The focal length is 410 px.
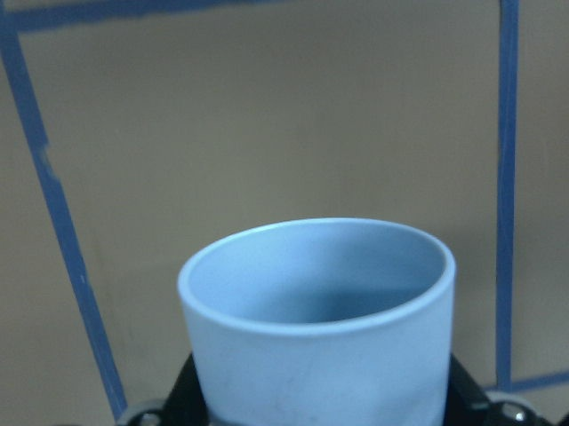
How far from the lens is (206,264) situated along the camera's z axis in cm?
15.1

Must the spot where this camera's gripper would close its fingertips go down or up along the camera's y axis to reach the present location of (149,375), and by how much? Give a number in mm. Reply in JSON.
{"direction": "down", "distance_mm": 36}

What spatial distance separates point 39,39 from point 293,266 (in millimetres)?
155

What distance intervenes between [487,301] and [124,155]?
222 mm

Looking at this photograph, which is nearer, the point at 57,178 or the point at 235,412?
the point at 235,412

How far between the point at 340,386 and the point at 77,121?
17.5cm

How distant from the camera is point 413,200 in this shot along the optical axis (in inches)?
8.90

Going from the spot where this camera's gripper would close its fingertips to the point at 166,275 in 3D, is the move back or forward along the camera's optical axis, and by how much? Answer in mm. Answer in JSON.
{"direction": "forward", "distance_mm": 63}

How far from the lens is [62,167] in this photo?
0.203 metres

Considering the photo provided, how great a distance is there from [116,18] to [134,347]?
0.172m

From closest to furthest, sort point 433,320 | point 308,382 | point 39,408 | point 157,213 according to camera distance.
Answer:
point 308,382 → point 433,320 → point 157,213 → point 39,408

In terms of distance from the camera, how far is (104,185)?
0.207 meters

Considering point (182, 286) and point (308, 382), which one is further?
point (182, 286)

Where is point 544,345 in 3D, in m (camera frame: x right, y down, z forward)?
(0.166, 0.084, 0.263)

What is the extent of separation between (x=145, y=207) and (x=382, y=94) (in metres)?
0.134

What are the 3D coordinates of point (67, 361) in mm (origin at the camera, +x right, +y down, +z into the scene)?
(-123, 83, 232)

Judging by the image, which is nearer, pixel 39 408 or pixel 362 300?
pixel 362 300

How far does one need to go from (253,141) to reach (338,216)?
61 millimetres

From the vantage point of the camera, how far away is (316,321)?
0.163 m

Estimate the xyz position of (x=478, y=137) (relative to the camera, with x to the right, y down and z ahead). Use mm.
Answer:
(103, -41, 220)

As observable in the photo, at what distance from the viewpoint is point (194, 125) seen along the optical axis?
203 mm

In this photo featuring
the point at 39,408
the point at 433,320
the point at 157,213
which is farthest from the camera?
the point at 39,408

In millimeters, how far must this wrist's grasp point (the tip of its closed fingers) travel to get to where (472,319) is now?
137

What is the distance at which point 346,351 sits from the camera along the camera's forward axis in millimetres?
92

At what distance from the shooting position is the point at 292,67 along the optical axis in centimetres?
20.1

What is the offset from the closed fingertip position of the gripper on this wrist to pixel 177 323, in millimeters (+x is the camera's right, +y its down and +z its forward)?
(-73, 4, 72)

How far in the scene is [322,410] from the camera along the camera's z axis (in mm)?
94
